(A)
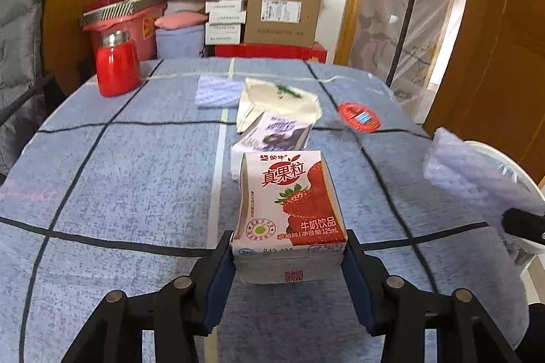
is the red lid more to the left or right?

right

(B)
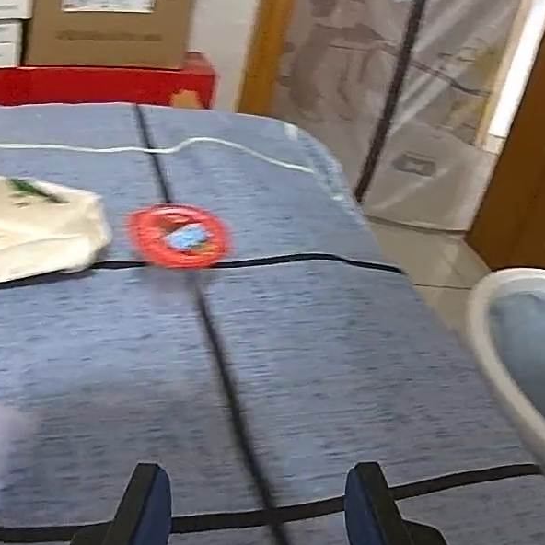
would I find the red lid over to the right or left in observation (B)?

left

